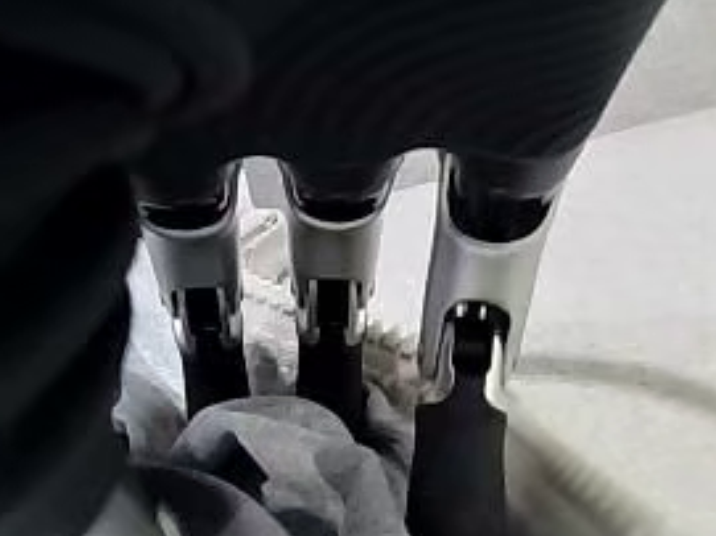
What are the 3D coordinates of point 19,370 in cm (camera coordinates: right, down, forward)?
(-2.7, 0.8, 6.4)

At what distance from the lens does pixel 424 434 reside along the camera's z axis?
0.390 feet

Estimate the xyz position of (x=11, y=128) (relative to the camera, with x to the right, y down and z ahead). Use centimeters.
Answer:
(-2.3, -0.9, 5.6)

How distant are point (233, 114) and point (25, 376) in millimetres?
35

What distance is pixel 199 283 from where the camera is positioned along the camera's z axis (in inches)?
4.97

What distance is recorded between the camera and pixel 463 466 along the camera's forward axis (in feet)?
0.393

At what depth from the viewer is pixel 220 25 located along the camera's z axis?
0.068 m

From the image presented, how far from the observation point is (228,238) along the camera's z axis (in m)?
0.128

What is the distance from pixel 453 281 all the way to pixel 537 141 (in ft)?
0.100

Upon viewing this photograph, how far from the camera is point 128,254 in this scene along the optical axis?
0.073m

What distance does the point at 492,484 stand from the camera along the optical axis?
124 millimetres

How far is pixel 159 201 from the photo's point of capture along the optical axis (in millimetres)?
110

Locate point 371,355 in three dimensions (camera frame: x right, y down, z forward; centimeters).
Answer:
(0.3, 1.7, 15.8)

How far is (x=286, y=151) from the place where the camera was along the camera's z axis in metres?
0.093

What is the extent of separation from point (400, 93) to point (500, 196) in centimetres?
2.6
